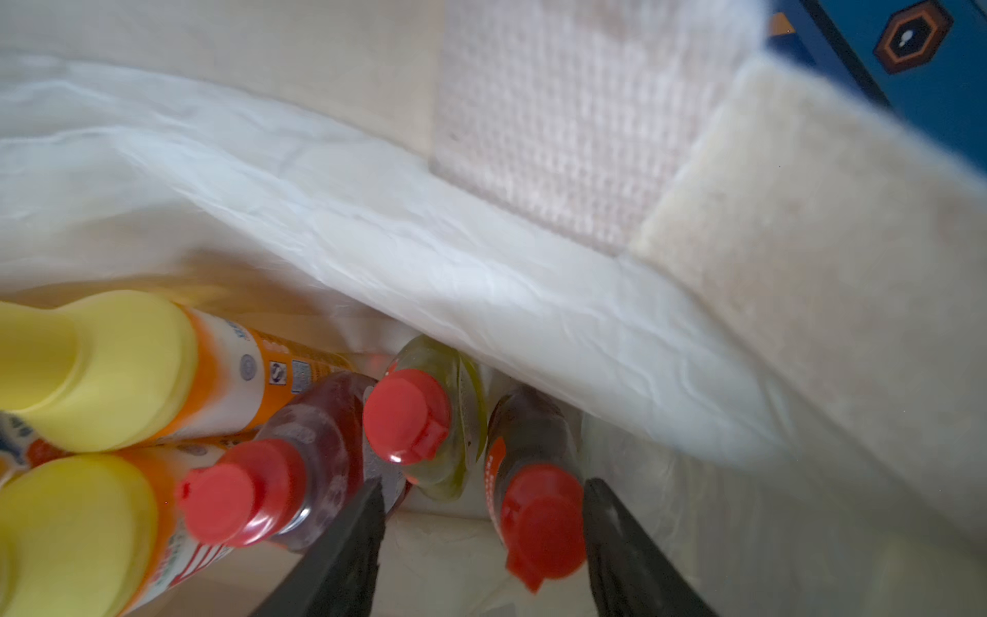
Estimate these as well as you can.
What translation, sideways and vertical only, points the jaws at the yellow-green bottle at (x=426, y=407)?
Left by 2 centimeters, up by 1 centimeter
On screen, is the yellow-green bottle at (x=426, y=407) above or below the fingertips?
Above
